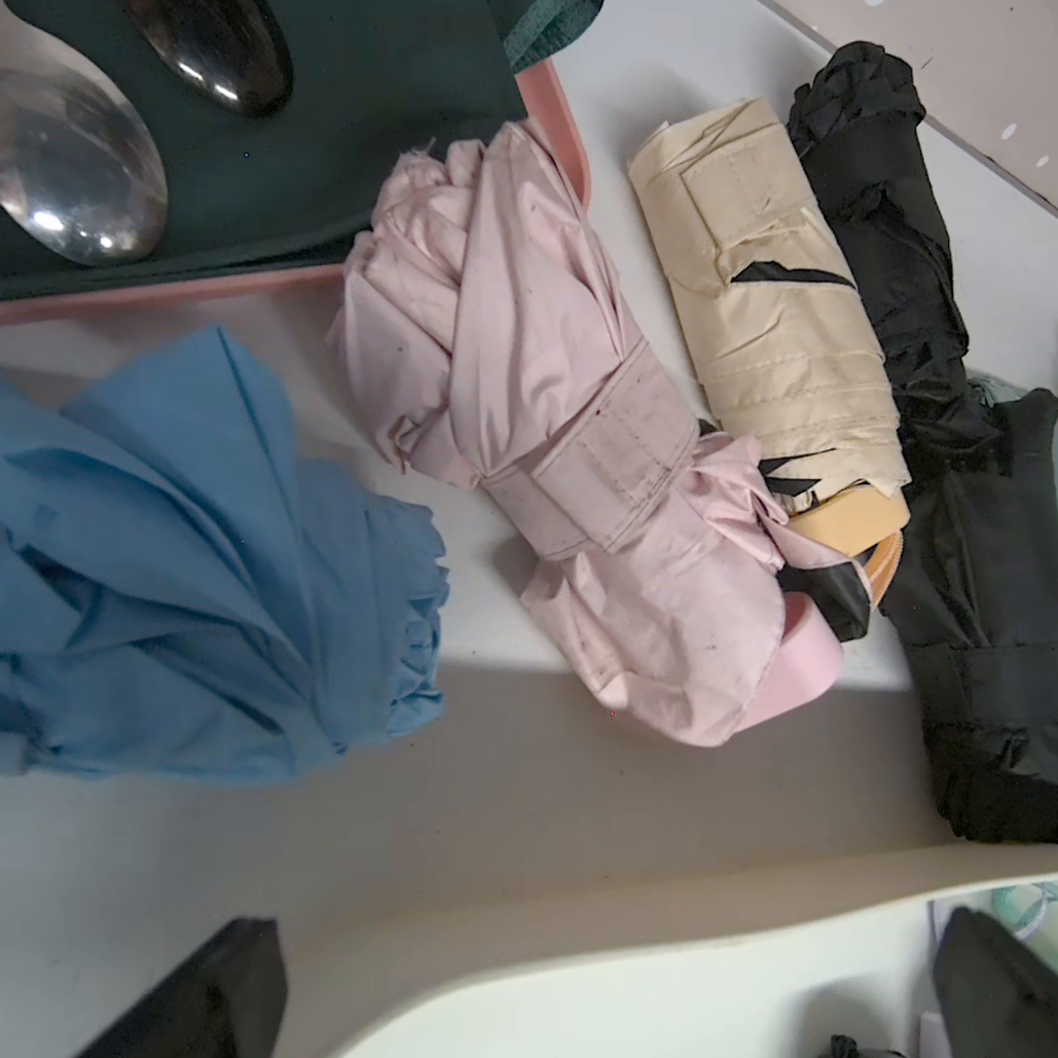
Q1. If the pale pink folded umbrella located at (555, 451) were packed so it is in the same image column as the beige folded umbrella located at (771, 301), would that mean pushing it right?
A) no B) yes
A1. B

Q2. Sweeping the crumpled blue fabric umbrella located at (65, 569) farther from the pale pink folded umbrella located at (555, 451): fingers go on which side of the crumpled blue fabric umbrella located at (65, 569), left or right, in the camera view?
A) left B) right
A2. B

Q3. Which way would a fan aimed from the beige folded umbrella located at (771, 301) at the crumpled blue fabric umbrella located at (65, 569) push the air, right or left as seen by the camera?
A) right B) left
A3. B

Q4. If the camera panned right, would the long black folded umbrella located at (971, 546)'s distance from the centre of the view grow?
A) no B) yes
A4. A

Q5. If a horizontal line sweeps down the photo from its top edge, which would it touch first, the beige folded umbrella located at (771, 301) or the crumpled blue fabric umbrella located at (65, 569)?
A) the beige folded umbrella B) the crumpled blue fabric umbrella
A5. A

